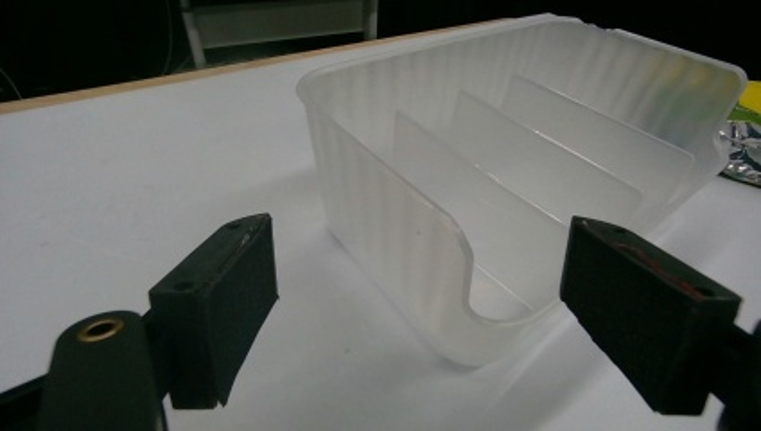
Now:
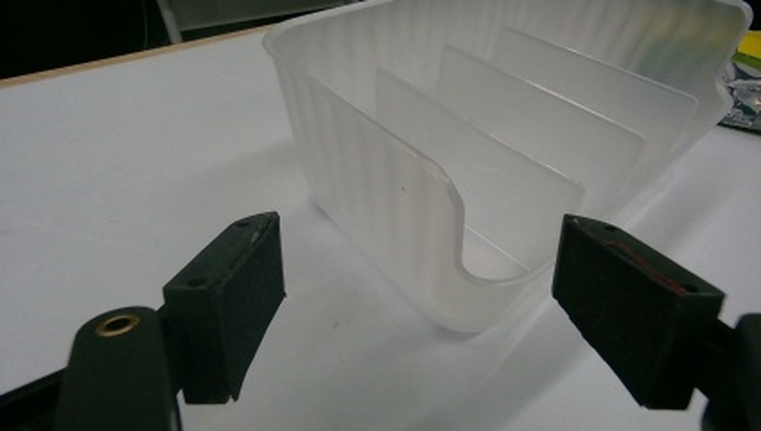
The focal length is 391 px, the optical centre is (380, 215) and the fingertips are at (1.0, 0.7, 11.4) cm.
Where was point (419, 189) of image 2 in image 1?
[433, 236]
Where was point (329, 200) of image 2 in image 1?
[346, 233]
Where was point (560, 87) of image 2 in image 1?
[566, 136]
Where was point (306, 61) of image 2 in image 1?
[332, 105]
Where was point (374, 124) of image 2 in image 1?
[395, 175]
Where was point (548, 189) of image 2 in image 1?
[549, 235]
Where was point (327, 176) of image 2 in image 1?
[346, 211]
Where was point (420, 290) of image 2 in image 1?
[428, 324]
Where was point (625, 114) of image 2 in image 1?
[626, 165]
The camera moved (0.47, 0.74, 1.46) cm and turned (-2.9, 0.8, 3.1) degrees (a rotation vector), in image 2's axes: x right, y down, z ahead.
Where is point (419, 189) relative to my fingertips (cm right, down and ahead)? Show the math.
Same point in image 1: (433, 236)
Lens distortion: small
Corrected for the turn = (433, 236) rotated by (2.9, -0.8, -3.1) degrees = (428, 213)
Parallax in y = 213 - 189 = 24 px
Pixels from centre = 213 - 215 = -2 px
Depth = (focal length * move down - pixels from centre * move ahead) / parallax = (391 * 0.74 - (-2) * 1.46) / 24 = (289.34 - (-2.92)) / 24 = 292.26 / 24 = 12.2 cm
Right of the camera = (x - centre x) * depth / focal length = (419 - 380) * 12.2 / 391 = 1.2 cm
Down from the camera = (y - centre y) * depth / focal length = (189 - 215) * 12.2 / 391 = -0.8 cm
From the fingertips = (right, down, depth) - fingertips = (1.2, -0.8, 12.2) - (1.0, 0.7, 11.4) = (0.2, -1.5, 0.8) cm
Between the fingers? maybe
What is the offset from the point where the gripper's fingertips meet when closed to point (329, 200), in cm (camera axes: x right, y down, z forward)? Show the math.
Same point in image 1: (346, 233)
Lens distortion: small
Corrected for the turn = (346, 233) rotated by (2.9, -0.8, -3.1) degrees = (341, 215)
Parallax in y = 215 - 200 = 15 px
Pixels from centre = 215 - 215 = 0 px
Depth = (focal length * move down - pixels from centre * move ahead) / parallax = (391 * 0.74 - 0 * 1.46) / 15 = (289.34 - 0) / 15 = 289.34 / 15 = 19.3 cm
Right of the camera = (x - centre x) * depth / focal length = (329 - 380) * 19.3 / 391 = -2.5 cm
Down from the camera = (y - centre y) * depth / focal length = (200 - 215) * 19.3 / 391 = -0.7 cm
From the fingertips = (right, down, depth) - fingertips = (-2.5, -0.7, 19.3) - (1.0, 0.7, 11.4) = (-3.5, -1.4, 7.9) cm
Between the fingers? no
